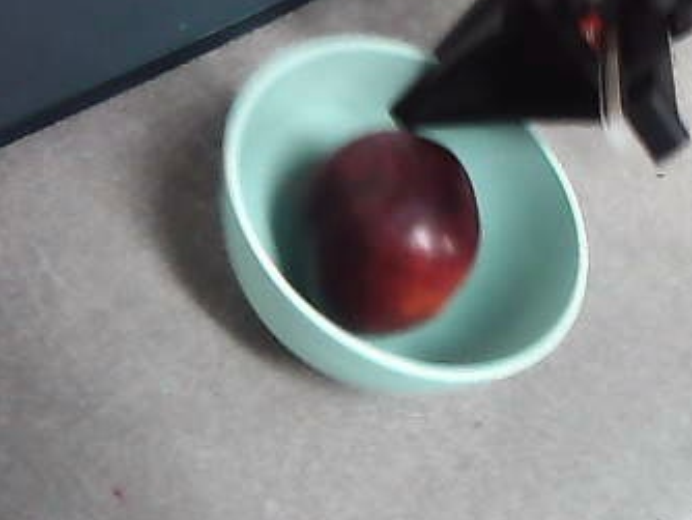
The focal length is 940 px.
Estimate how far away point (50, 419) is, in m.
0.28
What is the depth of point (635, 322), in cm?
38.9
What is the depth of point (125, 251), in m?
0.30
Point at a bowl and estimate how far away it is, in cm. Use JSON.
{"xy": [326, 90], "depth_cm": 31.0}
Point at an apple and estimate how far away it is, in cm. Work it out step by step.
Position in the image: (394, 218)
Edges: (385, 131), (403, 327)
Size in the image = √((403 − 385)² + (327 − 131)²) = 197 px
True size ≈ 6.1 cm
Depth = focal length × true size / size in the image = 940 × 6.1 / 197 = 29.1 cm
